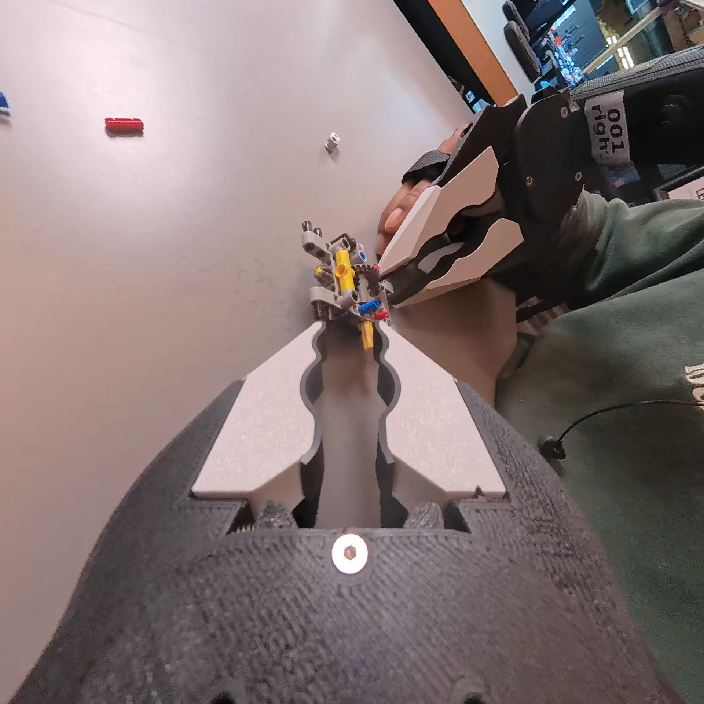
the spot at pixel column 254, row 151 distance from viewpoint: 185 mm
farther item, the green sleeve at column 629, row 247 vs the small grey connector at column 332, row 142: The green sleeve
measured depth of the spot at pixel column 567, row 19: 4338 mm
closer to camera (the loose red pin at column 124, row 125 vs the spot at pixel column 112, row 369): The spot at pixel column 112, row 369
